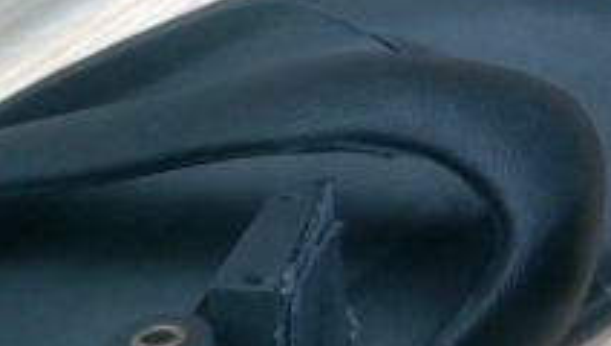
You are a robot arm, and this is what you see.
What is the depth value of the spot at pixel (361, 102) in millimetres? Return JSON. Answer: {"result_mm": 105}
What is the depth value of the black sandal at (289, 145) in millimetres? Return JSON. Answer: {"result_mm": 110}
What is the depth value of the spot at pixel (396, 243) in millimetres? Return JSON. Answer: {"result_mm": 144}
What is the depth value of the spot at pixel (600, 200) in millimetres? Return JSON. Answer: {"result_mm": 109}
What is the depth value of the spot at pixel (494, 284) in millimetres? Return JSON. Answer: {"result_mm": 102}
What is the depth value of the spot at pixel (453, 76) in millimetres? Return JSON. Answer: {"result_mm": 106}
